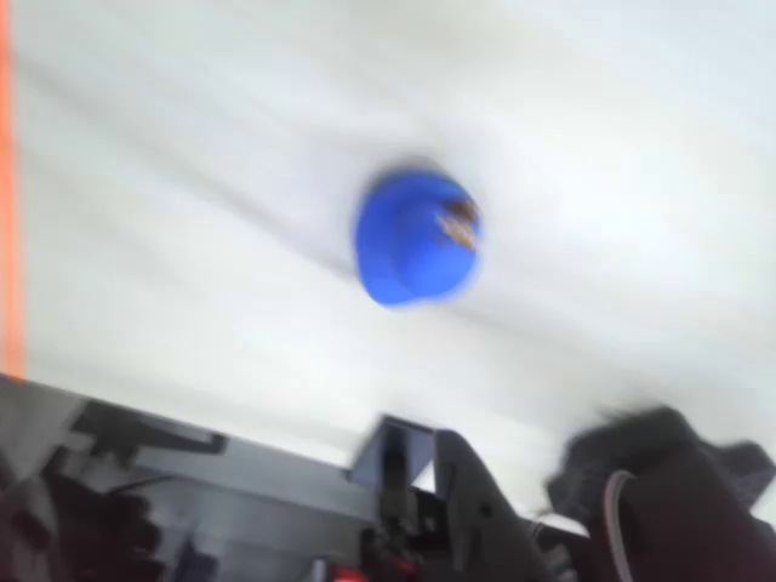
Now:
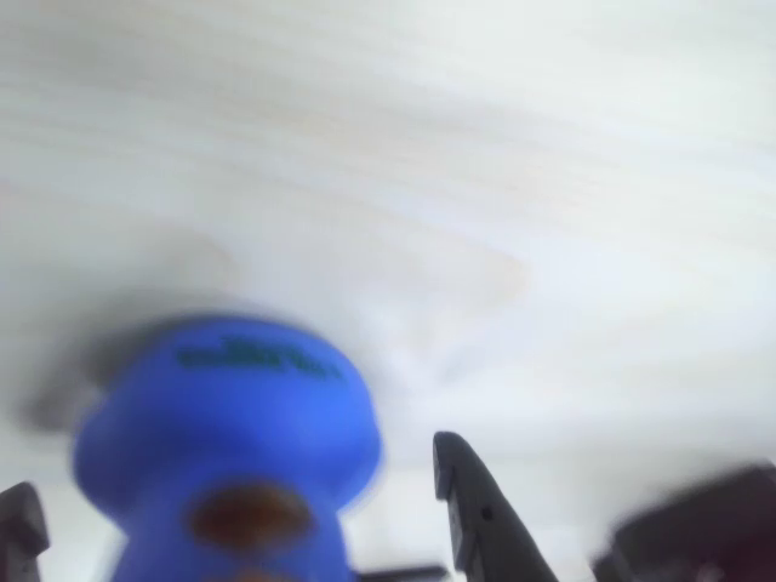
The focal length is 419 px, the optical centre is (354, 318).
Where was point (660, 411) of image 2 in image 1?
[610, 397]
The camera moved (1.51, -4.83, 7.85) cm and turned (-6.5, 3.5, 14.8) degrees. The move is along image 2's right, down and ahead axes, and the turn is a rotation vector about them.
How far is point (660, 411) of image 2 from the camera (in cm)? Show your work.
Match in image 1: (610, 397)
Lens distortion: small
Without the rotation = (610, 397) rotated by (6.5, -3.5, -14.8) degrees = (580, 286)
Disparity in y = 286 − 411 = -125 px
Pixels from centre = 286 − 318 = -32 px
Depth = (focal length × move down − pixels from centre × move ahead) ÷ disparity = (419 × (-4.83) − (-32) × 7.85) ÷ (-125) = (-2023.77 − (-251.2)) ÷ (-125) = -1772.57 ÷ (-125) = 14.2 cm
